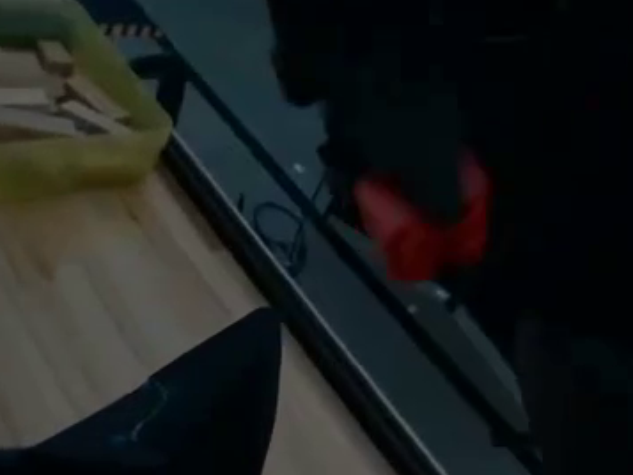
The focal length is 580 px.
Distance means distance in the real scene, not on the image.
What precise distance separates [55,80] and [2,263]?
0.235m

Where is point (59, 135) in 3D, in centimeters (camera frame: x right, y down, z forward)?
(-22.7, -9.0, 52.3)

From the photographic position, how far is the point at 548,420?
90mm

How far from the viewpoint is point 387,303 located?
188.1 cm

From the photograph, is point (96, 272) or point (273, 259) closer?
point (96, 272)

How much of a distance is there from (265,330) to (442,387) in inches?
67.49

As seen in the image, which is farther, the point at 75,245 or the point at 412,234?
the point at 75,245

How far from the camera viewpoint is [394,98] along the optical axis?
15.2cm

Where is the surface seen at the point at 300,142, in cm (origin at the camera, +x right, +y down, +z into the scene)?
(-6.3, -39.5, 241.9)

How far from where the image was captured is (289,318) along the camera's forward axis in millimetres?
520

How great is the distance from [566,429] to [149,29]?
2901mm

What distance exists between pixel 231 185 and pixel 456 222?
1.928m

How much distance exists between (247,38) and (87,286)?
2.756m

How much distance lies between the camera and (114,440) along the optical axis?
61 mm

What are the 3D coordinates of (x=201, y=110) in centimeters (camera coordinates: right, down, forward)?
(-45.3, -50.3, 231.7)

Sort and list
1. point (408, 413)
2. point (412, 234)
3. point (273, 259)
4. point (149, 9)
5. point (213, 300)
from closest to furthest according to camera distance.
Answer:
1. point (412, 234)
2. point (213, 300)
3. point (273, 259)
4. point (408, 413)
5. point (149, 9)

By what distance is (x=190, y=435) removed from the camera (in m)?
0.063

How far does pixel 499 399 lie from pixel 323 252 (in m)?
0.727

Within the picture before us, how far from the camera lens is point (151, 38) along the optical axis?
2639 millimetres

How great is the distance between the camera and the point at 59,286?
1.536 ft

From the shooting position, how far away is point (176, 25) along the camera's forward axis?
281.2 cm

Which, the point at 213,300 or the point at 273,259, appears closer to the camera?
the point at 213,300

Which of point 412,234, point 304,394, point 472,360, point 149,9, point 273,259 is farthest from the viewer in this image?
point 149,9
